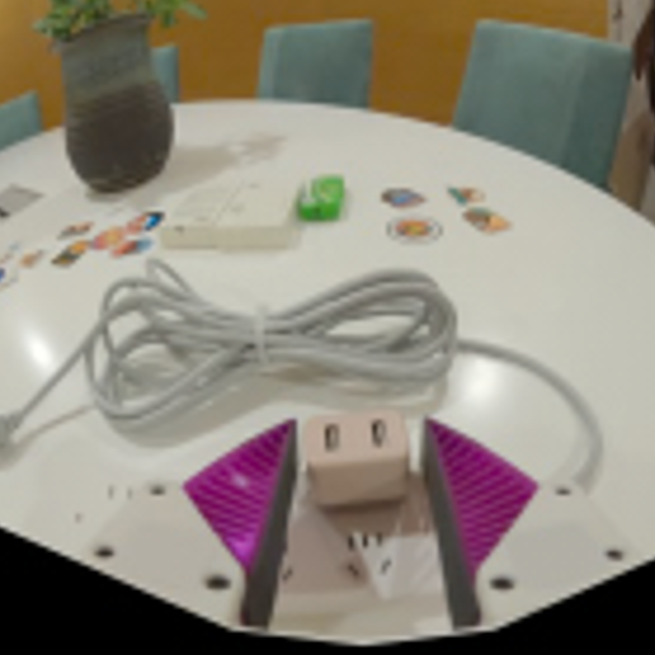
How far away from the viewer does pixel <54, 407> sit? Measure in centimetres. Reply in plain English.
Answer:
Its depth is about 27 centimeters.
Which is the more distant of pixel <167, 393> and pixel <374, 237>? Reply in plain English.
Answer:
Pixel <374, 237> is further.
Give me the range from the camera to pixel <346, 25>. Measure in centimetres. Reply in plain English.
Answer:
I'd say 109 centimeters.
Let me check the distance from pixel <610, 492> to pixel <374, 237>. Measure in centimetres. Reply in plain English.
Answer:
Around 32 centimeters, point to point.
